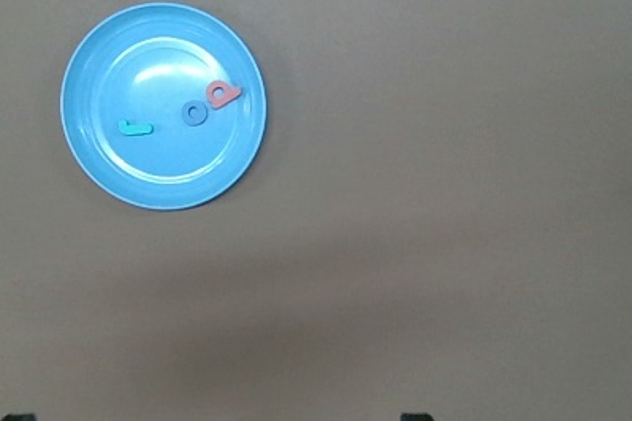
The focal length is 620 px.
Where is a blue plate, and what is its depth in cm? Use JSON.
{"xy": [106, 155], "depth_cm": 60.9}
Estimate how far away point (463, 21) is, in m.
0.60
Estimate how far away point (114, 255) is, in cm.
63.4
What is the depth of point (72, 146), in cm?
59.3
